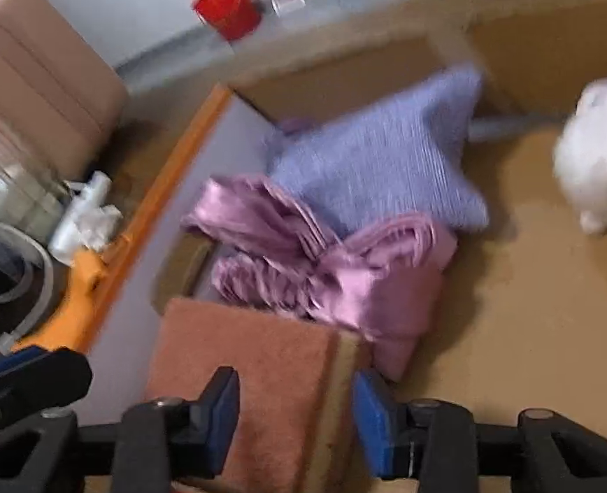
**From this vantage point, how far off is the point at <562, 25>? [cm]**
Approx. 19.8cm.

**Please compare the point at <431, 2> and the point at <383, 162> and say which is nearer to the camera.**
The point at <383, 162>.

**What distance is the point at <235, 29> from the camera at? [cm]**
Approx. 260.8cm.

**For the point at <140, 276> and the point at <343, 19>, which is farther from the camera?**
The point at <343, 19>.

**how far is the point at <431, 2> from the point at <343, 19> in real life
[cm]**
Approx. 9.2cm.

